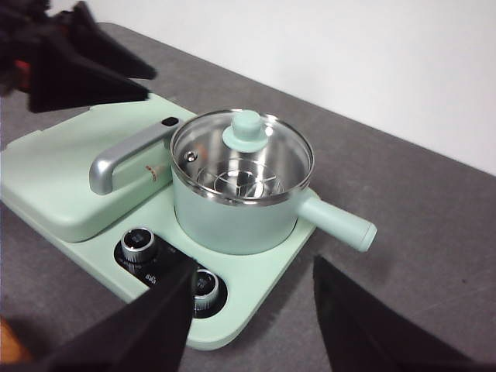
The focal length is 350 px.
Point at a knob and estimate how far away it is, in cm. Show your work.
Pixel: (138, 240)
Edge pixels: (135, 227), (141, 262)
Span in the image = √((141 − 135)² + (262 − 227)²) = 36 px
Real span ≈ 3.6 cm
Depth = focal length × real span ÷ span in the image = 350 × 3.6 ÷ 36 = 35.0 cm
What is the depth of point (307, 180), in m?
0.357
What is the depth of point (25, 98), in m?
0.649
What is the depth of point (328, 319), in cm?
10.2
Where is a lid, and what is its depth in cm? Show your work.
Pixel: (233, 146)
Edge pixels: (172, 155), (313, 158)
Span in the image = √((313 − 172)² + (158 − 155)²) = 141 px
Real span ≈ 15.1 cm
Depth = focal length × real span ÷ span in the image = 350 × 15.1 ÷ 141 = 37.5 cm
